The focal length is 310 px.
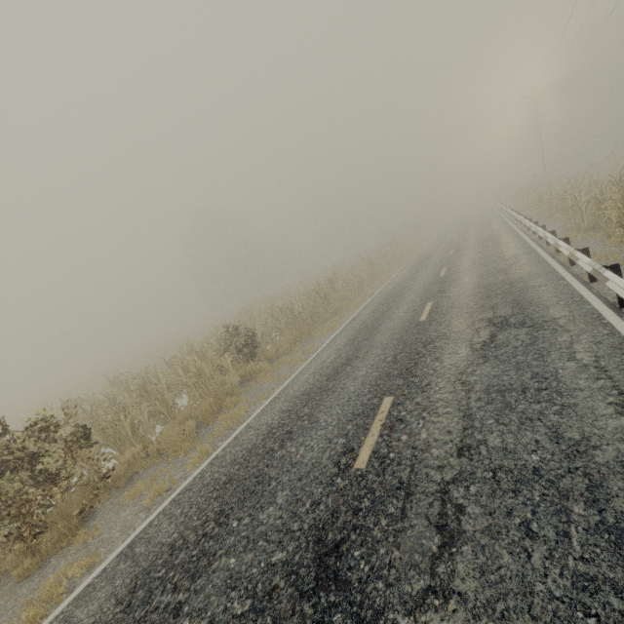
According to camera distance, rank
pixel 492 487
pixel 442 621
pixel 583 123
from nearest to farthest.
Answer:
pixel 442 621
pixel 492 487
pixel 583 123

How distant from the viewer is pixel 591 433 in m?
3.41

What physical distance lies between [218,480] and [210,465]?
0.81 metres

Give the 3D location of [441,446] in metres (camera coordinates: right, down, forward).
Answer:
(1.67, 1.74, 4.04)

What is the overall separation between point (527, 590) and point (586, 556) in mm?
540

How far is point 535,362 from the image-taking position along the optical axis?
505 cm

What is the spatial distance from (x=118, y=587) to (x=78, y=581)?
1.36 m

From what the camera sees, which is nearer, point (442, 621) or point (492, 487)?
point (442, 621)

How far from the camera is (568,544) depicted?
8.21 feet

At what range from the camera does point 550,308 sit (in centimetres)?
675

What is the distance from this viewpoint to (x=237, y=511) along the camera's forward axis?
4.41 m

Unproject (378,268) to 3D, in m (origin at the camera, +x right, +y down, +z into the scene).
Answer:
(5.55, -3.60, 25.91)

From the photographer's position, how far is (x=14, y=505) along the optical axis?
5.95 meters

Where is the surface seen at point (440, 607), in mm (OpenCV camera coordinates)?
(991, 2288, 2412)

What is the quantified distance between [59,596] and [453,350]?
7.53m

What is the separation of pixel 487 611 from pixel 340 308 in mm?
15019

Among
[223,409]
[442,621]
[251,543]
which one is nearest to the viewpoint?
[442,621]

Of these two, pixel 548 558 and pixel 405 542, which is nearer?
pixel 548 558

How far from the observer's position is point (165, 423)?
368 inches

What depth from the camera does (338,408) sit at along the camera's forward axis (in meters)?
6.09

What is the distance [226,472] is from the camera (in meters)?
5.59

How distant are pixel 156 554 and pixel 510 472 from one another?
4.65m

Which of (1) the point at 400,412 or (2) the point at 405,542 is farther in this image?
(1) the point at 400,412
